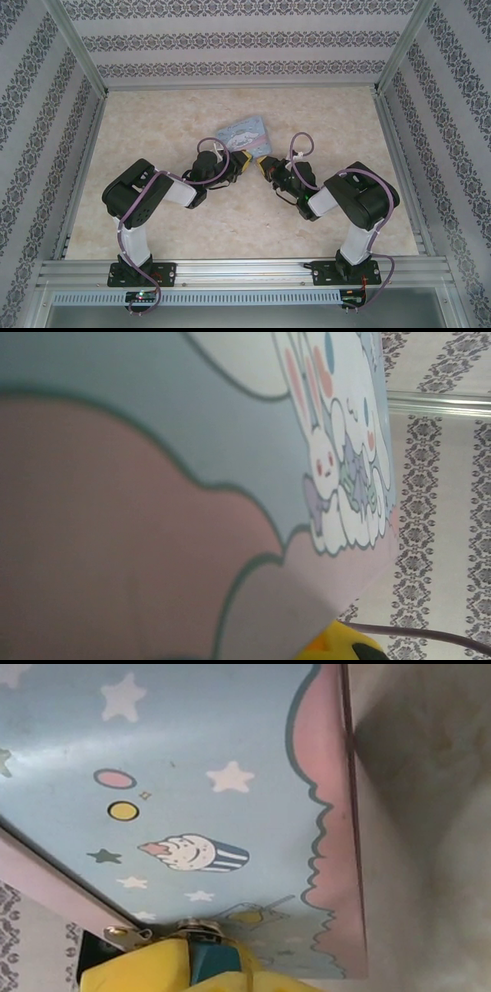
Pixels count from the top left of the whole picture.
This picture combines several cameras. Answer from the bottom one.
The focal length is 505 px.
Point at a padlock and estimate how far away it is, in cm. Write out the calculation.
Position in the image: (212, 946)
Edges: (191, 960), (240, 960)
Apparent size = 240 - 191 = 49 px
Actual size ~ 1.2 cm
Depth = focal length * actual size / apparent size = 505 * 1.2 / 49 = 12.4 cm
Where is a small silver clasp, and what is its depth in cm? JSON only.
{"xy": [128, 935], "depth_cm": 12.7}
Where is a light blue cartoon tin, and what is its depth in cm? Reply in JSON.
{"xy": [162, 725], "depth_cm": 6.4}
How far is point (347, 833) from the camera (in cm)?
8.4
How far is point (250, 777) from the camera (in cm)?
7.0
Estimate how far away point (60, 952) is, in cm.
71.1
